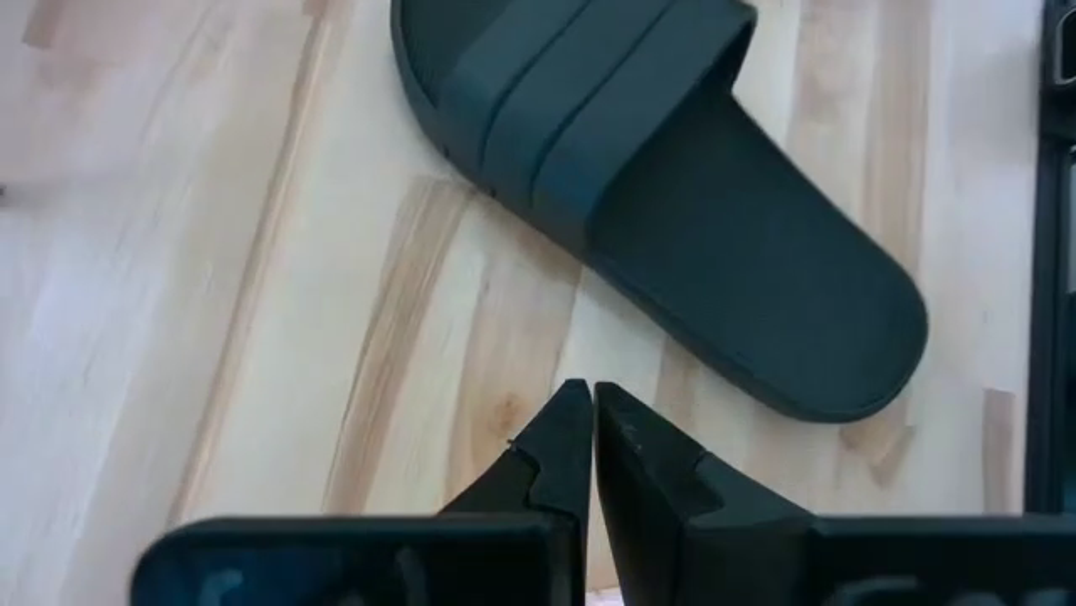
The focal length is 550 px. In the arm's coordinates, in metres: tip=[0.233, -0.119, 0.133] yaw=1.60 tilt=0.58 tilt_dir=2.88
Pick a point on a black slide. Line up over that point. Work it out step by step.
Black slide: at (675, 186)
Going straight down, the gripper lands at: (511, 413)
Gap right in the image ~ 0.066 m
Gap up in the image ~ 0.096 m
Image right, in the arm's axes = (cos(yaw), sin(yaw)) = (cos(1.60), sin(1.60)) = (-0.029, 1.000)
Image up, in the arm's axes = (-sin(yaw), cos(yaw)) = (-1.000, -0.029)
Move = gap right * image right + gap up * image up = 0.066 * (-0.029, 1.000) + 0.096 * (-1.000, -0.029) = (-0.098, 0.063) m
Goal = tip + move = (0.233, -0.119) + (-0.098, 0.063) = (0.135, -0.056) m
Distance to move = sqrt((-0.098)**2 + 0.063**2) = 0.117 m
Lined up to begin with (within 0.02 m)? 0.117 >= 0.02, so no
